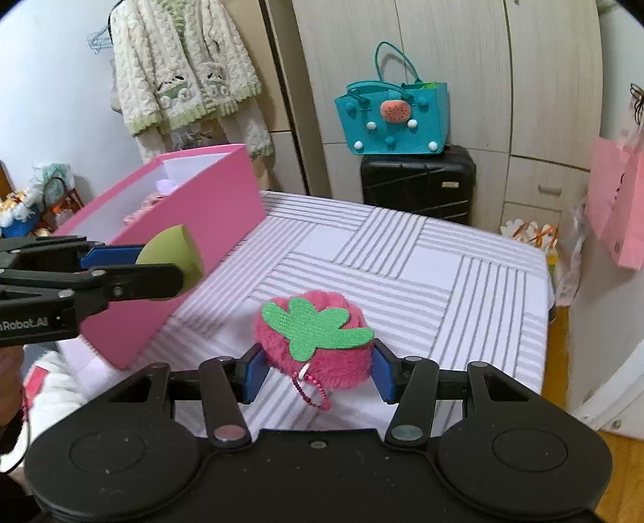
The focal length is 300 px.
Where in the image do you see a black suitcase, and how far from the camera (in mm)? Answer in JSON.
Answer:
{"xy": [419, 185], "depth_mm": 789}

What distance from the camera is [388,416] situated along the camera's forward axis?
18.0 centimetres

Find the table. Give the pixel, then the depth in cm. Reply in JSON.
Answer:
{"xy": [423, 282], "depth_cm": 26.4}

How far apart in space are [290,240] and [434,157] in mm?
622

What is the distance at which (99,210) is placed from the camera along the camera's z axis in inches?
13.52

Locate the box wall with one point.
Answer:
[193, 225]

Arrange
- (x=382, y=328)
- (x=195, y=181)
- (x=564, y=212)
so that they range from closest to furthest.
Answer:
(x=382, y=328) < (x=195, y=181) < (x=564, y=212)

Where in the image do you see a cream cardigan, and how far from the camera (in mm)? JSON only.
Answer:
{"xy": [181, 68], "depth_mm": 756}

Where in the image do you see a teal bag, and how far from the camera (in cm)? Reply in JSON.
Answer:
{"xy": [397, 121], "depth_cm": 70.1}

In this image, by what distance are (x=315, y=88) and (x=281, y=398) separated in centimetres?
102.0

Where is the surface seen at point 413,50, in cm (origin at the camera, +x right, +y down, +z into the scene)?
(29.2, -69.9, 68.3)

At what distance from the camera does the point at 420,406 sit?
72mm

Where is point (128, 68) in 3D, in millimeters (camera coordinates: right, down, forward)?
(-607, -673, 633)

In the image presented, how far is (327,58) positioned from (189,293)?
3.004 feet

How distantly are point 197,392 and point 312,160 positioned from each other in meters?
1.227

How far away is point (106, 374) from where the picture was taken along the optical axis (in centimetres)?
23.8

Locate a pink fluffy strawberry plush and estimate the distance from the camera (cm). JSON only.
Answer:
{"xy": [322, 346], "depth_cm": 13.4}

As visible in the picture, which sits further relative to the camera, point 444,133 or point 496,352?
point 444,133

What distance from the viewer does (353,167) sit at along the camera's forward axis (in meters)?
1.067

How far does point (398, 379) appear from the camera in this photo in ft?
0.345

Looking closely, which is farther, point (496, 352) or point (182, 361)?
point (182, 361)

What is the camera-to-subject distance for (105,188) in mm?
1183

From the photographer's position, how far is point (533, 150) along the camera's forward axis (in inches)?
28.58
